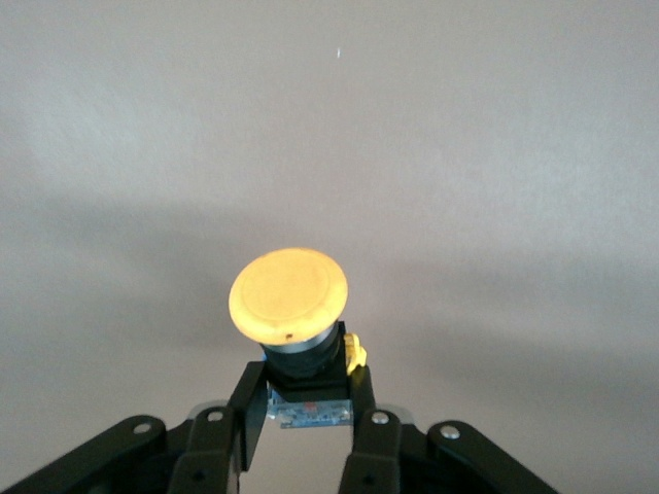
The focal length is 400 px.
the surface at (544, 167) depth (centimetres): 26.5
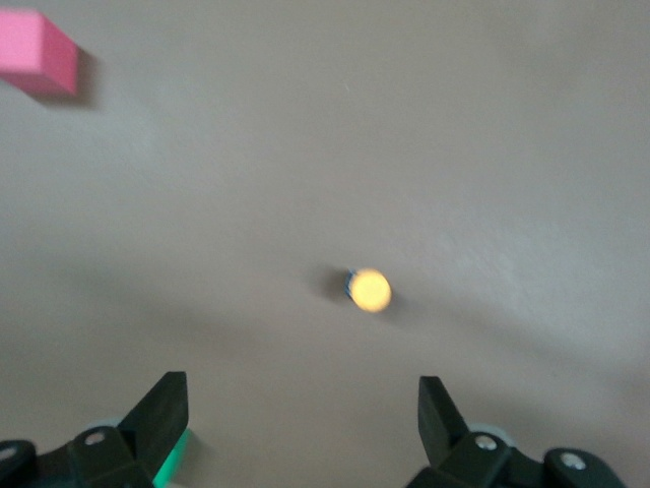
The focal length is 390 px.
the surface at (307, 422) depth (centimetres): 45.8
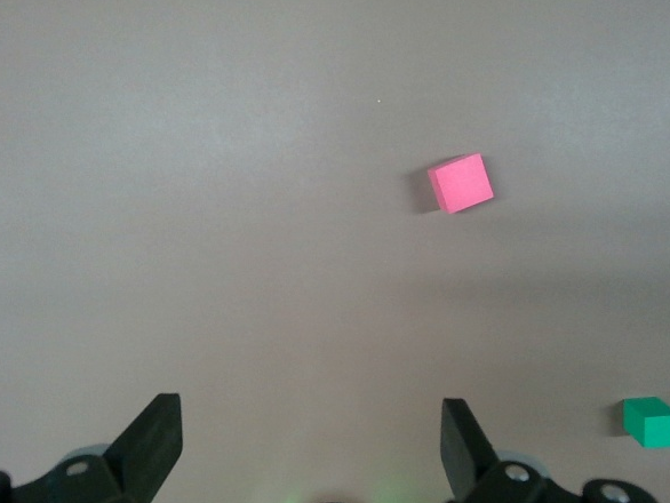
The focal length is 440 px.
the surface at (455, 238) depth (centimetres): 62.7
